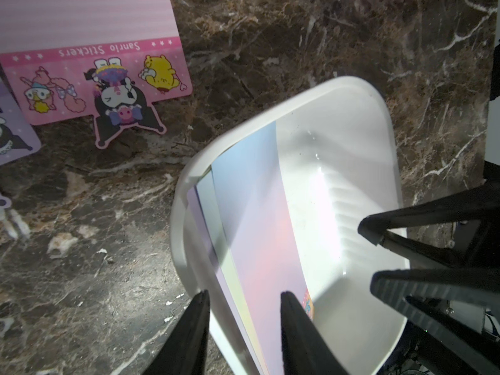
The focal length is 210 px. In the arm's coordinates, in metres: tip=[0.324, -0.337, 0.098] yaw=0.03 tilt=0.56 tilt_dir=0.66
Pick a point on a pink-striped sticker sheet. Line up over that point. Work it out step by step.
Pink-striped sticker sheet: at (92, 57)
Spot straight below the gripper: (194, 235)
Gap right in the image ≈ -0.057 m
Gap up in the image ≈ 0.114 m
Image right, in the arm's axes = (cos(yaw), sin(yaw)) = (cos(0.03), sin(0.03)) = (1.000, 0.030)
Image up, in the arm's axes = (-sin(yaw), cos(yaw)) = (-0.030, 1.000)
Move = gap right × image right + gap up × image up = -0.057 × (1.000, 0.030) + 0.114 × (-0.030, 1.000) = (-0.060, 0.112) m
Target = tip + move = (0.324, -0.337) + (-0.060, 0.112) = (0.264, -0.225) m
Length of the move = √((-0.060)² + 0.112²) = 0.127 m
Lined up to begin with (within 0.02 m)? 0.127 ≥ 0.02, so no
